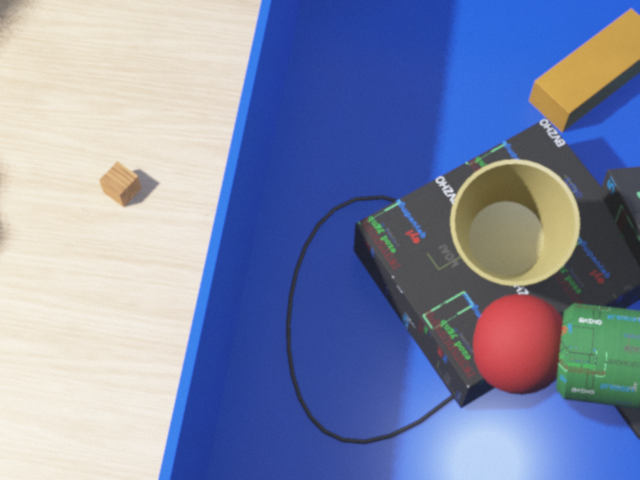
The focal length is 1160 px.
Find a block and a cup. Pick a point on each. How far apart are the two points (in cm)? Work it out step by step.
Block: at (120, 184), depth ≈ 98.0 cm
Cup: at (515, 222), depth ≈ 90.3 cm
Difference across the image ≈ 32.1 cm
Depth difference = 98.0 − 90.3 = 7.7 cm
Total distance = √(difference across the image² + depth difference²) = √(32.1² + 7.7²) = 33.0 cm
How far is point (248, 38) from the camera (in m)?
1.069
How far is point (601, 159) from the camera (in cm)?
101.2
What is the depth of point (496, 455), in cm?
90.3
